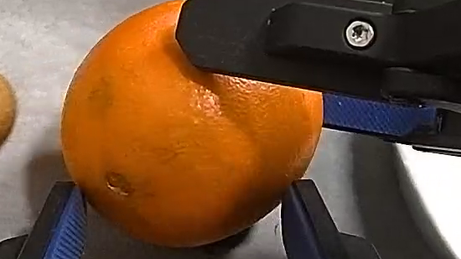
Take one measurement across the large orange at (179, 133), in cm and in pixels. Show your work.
True span ≈ 5.7 cm
Endpoints: (79, 64), (277, 202)
Span in pixels = √((277 - 79)² + (202 - 64)²) = 241 px
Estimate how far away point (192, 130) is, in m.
0.11
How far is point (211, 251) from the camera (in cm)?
17.1
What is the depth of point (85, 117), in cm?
11.5
